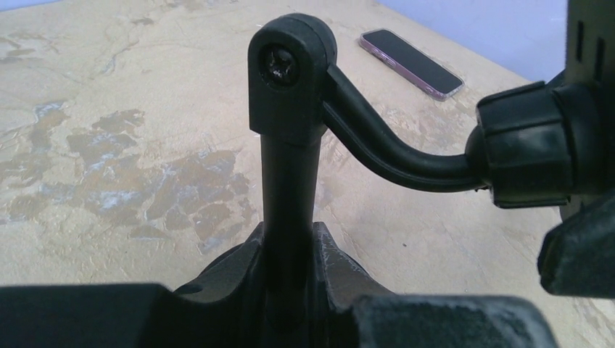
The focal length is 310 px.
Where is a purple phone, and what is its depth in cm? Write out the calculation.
Pixel: (381, 43)
Edges: (367, 33), (453, 93)
Size in the image = sqrt((453 - 367)^2 + (93 - 33)^2) = 105 px
Actual size ≈ 15.0 cm
Depth = focal length * actual size / size in the image = 310 * 15.0 / 105 = 44.3 cm
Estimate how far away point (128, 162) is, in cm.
22.4
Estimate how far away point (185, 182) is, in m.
0.226
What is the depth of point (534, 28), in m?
0.530
